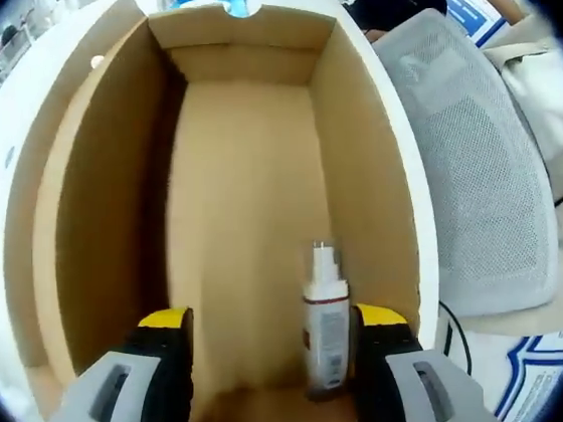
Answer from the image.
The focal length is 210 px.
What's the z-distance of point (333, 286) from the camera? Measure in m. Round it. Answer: 0.13 m.
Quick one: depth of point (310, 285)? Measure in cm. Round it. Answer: 13 cm.
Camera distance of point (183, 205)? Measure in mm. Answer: 146 mm.
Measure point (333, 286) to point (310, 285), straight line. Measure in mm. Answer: 15 mm.
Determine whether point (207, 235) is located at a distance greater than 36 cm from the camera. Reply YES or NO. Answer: NO.
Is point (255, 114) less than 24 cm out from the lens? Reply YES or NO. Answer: YES.
